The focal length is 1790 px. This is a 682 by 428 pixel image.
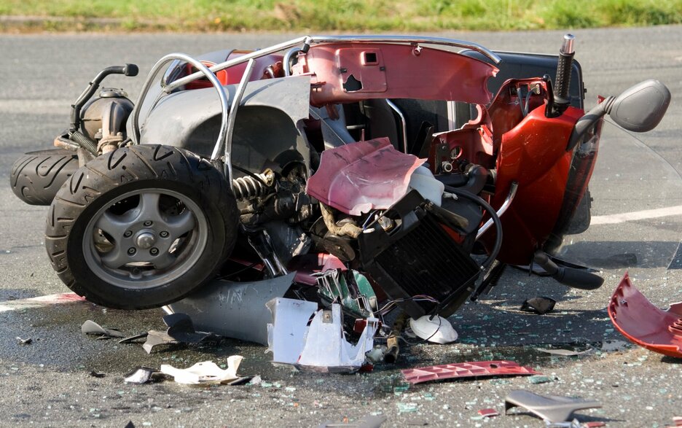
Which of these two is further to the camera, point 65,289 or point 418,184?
point 65,289

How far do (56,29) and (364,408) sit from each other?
24.3 meters

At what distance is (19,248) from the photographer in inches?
497

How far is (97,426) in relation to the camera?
7027 millimetres

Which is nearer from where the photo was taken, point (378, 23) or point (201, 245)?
point (201, 245)

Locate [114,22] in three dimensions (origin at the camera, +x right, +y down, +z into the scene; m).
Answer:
(-3.96, -3.33, 31.30)

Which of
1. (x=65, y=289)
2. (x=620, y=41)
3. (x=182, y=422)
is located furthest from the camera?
(x=620, y=41)

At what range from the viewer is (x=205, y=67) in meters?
9.34

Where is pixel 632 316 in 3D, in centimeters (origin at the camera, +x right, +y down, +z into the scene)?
(142, 50, 874)

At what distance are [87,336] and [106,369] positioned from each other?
936 millimetres

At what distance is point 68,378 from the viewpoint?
8047 mm

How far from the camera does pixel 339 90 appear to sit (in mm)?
8969

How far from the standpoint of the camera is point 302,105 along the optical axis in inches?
344

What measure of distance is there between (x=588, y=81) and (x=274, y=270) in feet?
48.6

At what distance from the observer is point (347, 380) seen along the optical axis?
7.90 m

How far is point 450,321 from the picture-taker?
9.67 metres

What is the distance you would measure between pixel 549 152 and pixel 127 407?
9.70ft

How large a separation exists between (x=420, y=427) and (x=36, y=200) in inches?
194

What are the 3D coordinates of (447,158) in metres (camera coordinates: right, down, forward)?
(0.57, -0.30, 9.66)

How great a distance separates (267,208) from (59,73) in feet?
52.9

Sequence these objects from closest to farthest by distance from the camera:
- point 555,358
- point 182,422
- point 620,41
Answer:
point 182,422, point 555,358, point 620,41

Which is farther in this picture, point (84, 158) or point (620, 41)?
point (620, 41)

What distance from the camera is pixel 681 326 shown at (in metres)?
8.51
